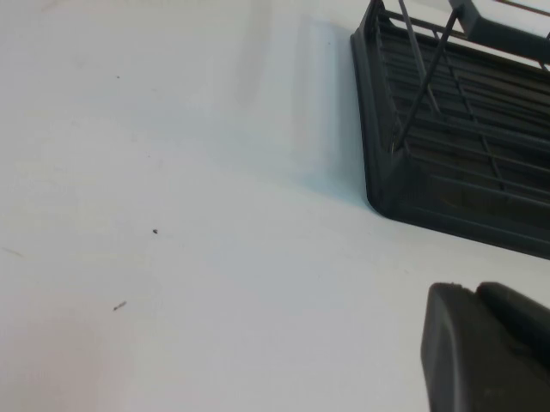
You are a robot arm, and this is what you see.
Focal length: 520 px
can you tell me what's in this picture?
a mostly empty white surface with a few dark specks and marks, a black rack-like object with thin bars at the top right, and a dark gripper part at the bottom right.

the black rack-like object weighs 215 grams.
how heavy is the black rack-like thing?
215 grams

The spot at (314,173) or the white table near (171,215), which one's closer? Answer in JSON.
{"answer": "white table near (171,215)"}

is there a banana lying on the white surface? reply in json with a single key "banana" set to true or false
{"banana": false}

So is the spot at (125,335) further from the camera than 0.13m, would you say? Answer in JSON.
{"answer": true}

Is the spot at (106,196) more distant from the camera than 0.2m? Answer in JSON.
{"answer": true}

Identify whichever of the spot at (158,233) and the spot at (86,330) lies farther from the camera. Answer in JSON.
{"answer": "spot at (158,233)"}

